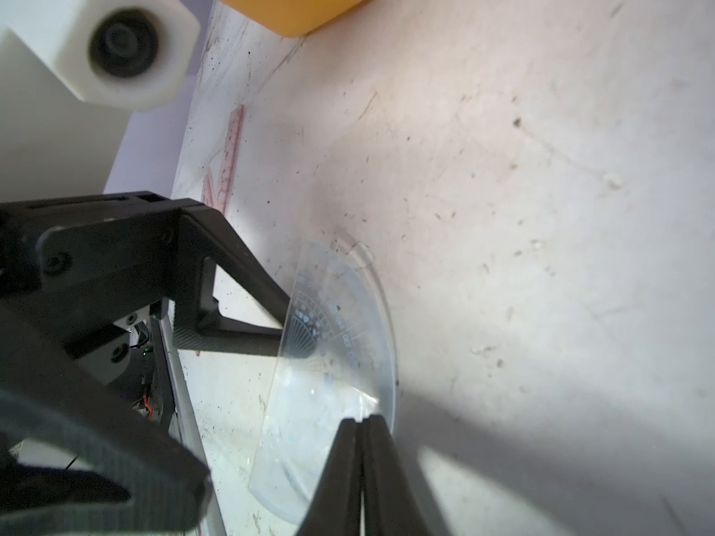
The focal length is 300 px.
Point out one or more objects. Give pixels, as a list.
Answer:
- clear half-round protractor (334, 367)

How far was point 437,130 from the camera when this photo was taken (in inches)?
3.75

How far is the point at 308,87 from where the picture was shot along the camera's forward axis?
171mm

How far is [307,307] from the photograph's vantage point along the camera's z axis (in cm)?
13.8

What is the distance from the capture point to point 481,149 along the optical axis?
0.083 metres

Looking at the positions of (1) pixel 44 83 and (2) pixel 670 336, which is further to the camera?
(1) pixel 44 83

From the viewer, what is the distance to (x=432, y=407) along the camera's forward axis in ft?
0.290

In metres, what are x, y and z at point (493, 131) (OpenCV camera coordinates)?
(0.037, -0.035, 0.081)

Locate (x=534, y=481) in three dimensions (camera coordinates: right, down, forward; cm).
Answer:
(3.9, 4.4, 6.7)

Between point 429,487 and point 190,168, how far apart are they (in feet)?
1.484

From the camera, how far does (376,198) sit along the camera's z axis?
0.114 metres

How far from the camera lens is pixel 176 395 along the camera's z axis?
0.307m

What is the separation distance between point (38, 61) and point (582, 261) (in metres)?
0.145

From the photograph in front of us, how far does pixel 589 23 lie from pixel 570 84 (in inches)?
0.51

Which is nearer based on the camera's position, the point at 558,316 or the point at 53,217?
the point at 558,316

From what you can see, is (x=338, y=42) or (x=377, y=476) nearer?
(x=377, y=476)

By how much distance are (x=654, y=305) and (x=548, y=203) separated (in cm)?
2.7

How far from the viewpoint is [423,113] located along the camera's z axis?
0.101 meters
